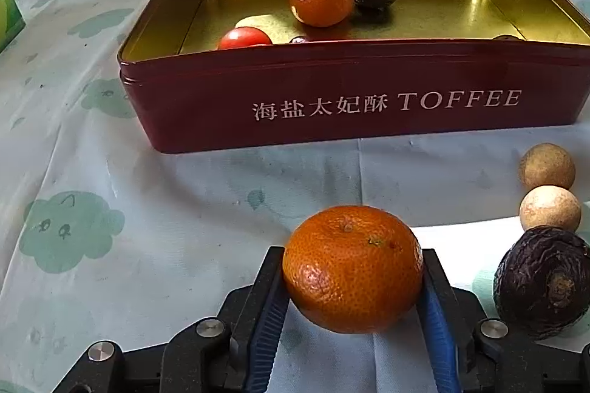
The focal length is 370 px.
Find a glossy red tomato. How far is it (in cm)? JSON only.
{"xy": [245, 35], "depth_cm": 18.1}
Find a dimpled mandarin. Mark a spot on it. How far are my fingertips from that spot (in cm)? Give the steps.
Where the fingertips would meet: pixel (350, 256), depth: about 13.1 cm
Dimpled mandarin: pixel (353, 262), depth: about 9.5 cm
Forward = object depth - fingertip depth = 9.5 - 13.1 = -3.6 cm
Right of the fingertips: about 0.1 cm
Down from the fingertips: about -0.8 cm
Distance = sqrt(forward^2 + right^2 + down^2) = sqrt((-3.6)^2 + 0.1^2 + (-0.8)^2) = 3.7 cm
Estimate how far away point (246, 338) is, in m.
0.073
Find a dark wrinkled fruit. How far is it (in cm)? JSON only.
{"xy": [545, 281], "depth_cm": 10.3}
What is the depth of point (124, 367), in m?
0.062
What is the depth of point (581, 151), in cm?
17.0
